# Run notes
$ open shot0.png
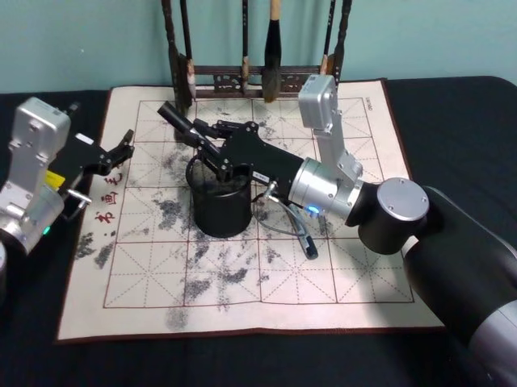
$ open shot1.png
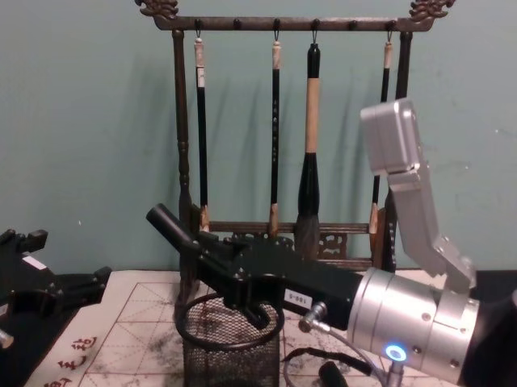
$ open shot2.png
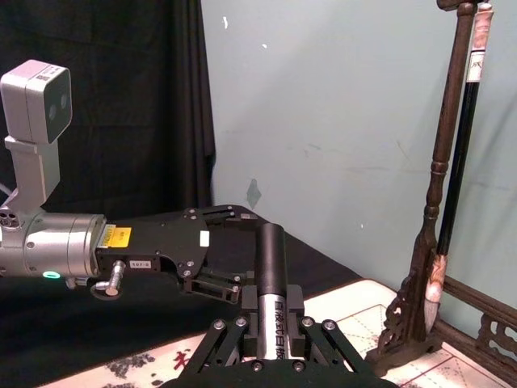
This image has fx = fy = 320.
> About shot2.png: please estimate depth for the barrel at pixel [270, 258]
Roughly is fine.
approx. 17 cm
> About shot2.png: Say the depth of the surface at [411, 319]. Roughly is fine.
approx. 31 cm
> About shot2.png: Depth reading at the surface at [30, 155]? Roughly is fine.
approx. 21 cm
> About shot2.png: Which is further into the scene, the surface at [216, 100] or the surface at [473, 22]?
the surface at [216, 100]
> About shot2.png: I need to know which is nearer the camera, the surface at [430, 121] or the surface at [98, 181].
the surface at [430, 121]
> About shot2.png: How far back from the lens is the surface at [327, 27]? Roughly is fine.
approx. 51 cm
